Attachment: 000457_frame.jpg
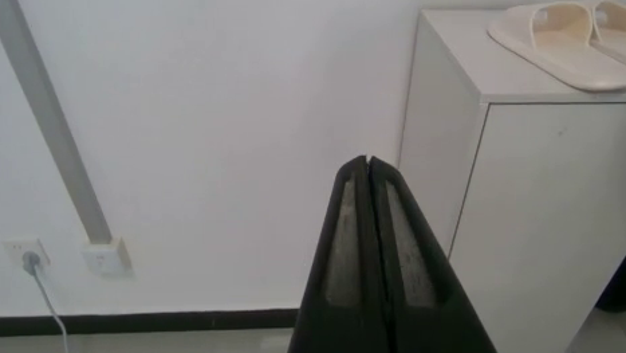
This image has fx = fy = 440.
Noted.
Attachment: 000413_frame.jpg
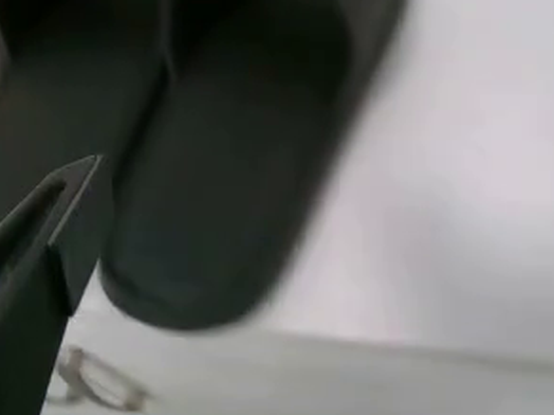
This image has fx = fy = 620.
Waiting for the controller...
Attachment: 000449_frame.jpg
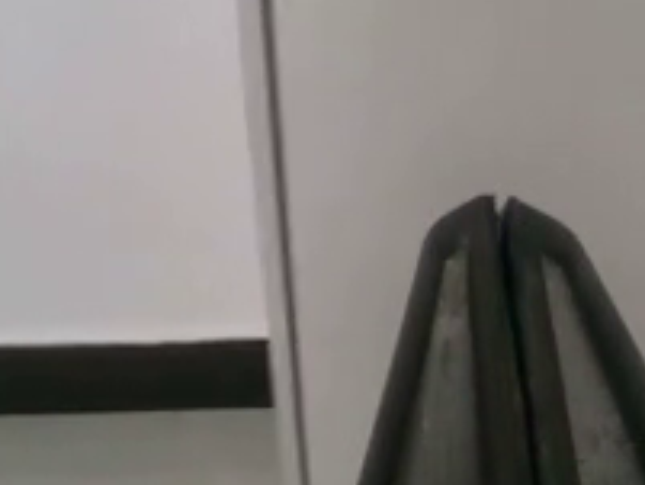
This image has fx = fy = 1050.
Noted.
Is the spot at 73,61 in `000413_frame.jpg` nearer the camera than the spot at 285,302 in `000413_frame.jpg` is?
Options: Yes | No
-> No
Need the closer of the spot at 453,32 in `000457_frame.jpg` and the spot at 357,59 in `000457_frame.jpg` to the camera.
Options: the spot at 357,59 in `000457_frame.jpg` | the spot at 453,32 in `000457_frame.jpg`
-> the spot at 453,32 in `000457_frame.jpg`
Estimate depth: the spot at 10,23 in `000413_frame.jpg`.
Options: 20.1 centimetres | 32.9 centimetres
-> 32.9 centimetres
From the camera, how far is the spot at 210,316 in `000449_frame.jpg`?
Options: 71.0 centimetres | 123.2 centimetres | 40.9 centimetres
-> 71.0 centimetres
